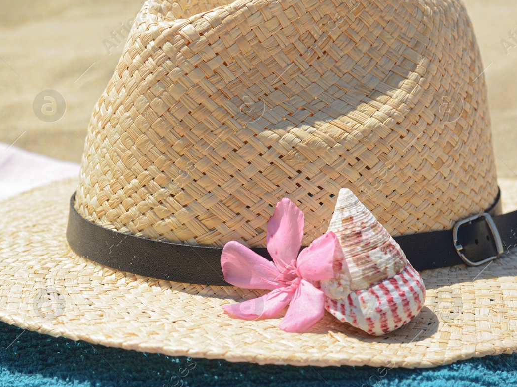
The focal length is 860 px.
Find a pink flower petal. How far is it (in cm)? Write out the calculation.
Pixel: (261, 305)
Opposite edges: (227, 313), (291, 296)
Size in the image = √((291 − 227)² + (313 − 296)²) = 66 px
Physical size ≈ 2.7 cm
Distance from the camera = focal length × physical size / size in the image = 860 × 2.7 / 66 = 35.2 cm
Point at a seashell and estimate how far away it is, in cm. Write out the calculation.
Pixel: (370, 274)
Opposite edges: (343, 188), (391, 331)
Size in the image = √((391 − 343)² + (331 − 188)²) = 151 px
Physical size ≈ 5.8 cm
Distance from the camera = focal length × physical size / size in the image = 860 × 5.8 / 151 = 33.0 cm
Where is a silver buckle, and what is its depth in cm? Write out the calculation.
Pixel: (493, 232)
Opposite edges: (460, 220), (495, 258)
Size in the image = √((495 − 460)² + (258 − 220)²) = 52 px
Physical size ≈ 2.3 cm
Distance from the camera = focal length × physical size / size in the image = 860 × 2.3 / 52 = 38.0 cm
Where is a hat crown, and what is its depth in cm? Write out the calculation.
Pixel: (288, 106)
Opposite edges: (91, 128), (482, 84)
Size in the image = √((482 − 91)² + (128 − 84)²) = 393 px
Physical size ≈ 16.9 cm
Distance from the camera = focal length × physical size / size in the image = 860 × 16.9 / 393 = 37.0 cm
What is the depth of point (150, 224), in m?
0.374
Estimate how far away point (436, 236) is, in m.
0.375
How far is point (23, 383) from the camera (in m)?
0.357
